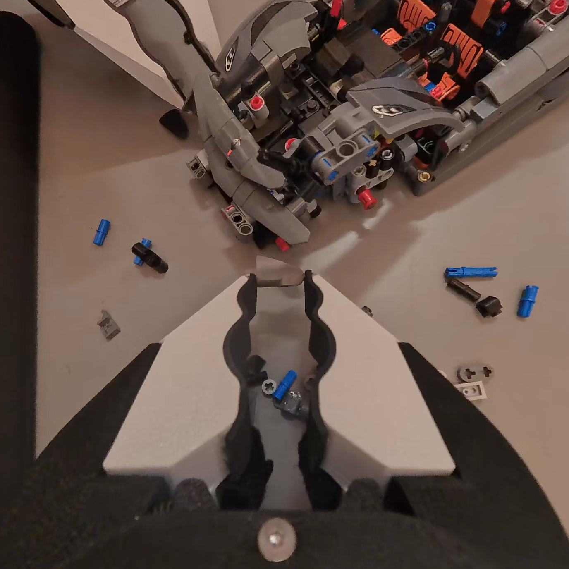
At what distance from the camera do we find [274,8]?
169 millimetres

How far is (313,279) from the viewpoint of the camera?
125 millimetres

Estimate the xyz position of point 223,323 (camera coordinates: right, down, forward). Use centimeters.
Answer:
(-1.9, 1.3, 10.0)

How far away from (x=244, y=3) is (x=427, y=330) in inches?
10.25

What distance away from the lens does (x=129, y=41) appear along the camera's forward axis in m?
0.182

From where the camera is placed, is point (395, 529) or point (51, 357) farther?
point (51, 357)

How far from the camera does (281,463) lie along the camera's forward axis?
15.4cm

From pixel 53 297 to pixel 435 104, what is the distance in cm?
22.2

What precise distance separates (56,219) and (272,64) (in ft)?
0.524

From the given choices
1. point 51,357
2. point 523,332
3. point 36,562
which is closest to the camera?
point 36,562

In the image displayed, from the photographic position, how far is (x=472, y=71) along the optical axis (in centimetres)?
16.5

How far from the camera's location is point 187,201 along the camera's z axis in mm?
208

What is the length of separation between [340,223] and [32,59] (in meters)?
0.258

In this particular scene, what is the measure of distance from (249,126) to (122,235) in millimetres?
100

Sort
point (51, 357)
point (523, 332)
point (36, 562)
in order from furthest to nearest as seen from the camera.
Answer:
point (51, 357) > point (523, 332) > point (36, 562)

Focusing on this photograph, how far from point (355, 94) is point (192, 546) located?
15.7 cm

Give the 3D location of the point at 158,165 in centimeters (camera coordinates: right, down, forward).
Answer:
(-8.0, -7.4, 21.9)

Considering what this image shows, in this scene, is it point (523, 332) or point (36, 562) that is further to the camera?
point (523, 332)

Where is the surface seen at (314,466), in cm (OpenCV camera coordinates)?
(1.4, 8.7, 15.1)

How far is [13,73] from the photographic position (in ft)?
0.783

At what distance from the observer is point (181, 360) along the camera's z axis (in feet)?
0.280

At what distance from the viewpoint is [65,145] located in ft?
0.762

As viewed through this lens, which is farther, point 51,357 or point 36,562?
point 51,357
